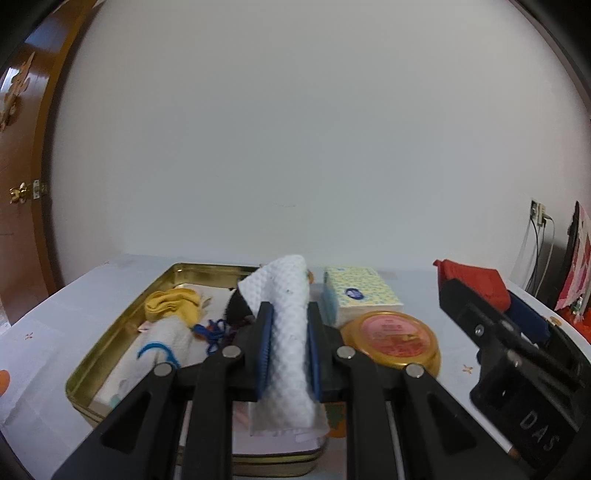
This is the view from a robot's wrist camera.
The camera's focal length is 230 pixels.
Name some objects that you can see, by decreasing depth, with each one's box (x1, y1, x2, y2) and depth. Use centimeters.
1. yellow patterned tissue box: [323, 266, 403, 328]; 28.5 cm
2. yellow cloth: [144, 288, 202, 329]; 23.2 cm
3. blue cord: [192, 319, 227, 356]; 22.8 cm
4. round gold tin: [341, 311, 441, 377]; 19.2 cm
5. blue cord: [137, 342, 181, 368]; 16.4 cm

